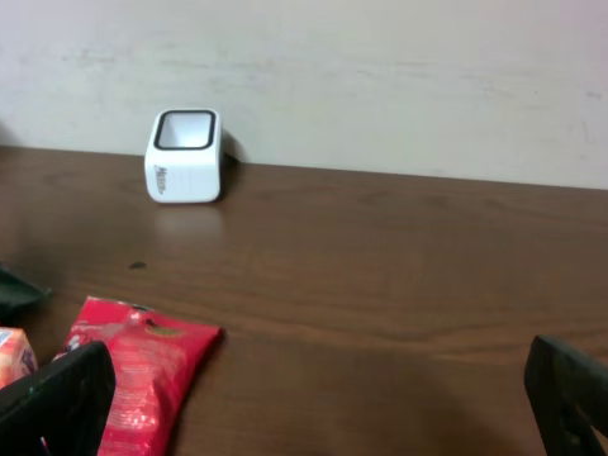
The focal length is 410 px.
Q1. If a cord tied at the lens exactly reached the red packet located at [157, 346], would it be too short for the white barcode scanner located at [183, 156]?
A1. yes

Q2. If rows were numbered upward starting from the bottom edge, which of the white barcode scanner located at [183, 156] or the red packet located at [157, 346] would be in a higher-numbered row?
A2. the white barcode scanner

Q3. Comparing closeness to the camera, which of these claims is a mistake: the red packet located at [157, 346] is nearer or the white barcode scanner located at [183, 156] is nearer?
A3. the white barcode scanner is nearer

